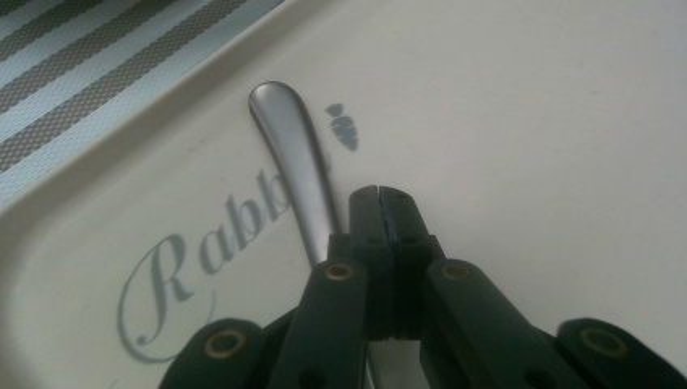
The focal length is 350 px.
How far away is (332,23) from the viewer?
142 millimetres

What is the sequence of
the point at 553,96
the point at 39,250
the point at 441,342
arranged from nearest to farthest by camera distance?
the point at 441,342
the point at 39,250
the point at 553,96

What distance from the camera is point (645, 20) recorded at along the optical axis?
0.147 m

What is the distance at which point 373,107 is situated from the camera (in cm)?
13.0

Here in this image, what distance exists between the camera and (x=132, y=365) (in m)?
0.101

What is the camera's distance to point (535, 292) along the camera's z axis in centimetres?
11.0

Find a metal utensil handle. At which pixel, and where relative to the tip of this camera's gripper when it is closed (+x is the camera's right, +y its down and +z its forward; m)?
[295, 154], offset (-0.026, -0.021, 0.008)

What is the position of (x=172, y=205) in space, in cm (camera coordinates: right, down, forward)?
(-5.7, 0.3, 11.7)

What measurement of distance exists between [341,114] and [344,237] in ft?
0.193

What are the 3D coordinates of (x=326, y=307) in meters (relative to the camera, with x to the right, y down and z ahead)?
(-0.003, 0.019, 0.060)

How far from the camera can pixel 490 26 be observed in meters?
0.144

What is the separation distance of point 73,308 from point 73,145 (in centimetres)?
5.9

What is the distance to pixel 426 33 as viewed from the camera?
142mm

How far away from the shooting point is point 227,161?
12.2cm

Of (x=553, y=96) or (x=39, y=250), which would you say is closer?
(x=39, y=250)

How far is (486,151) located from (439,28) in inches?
2.23

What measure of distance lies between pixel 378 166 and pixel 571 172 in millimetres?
68

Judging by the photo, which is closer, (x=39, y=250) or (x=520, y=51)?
(x=39, y=250)
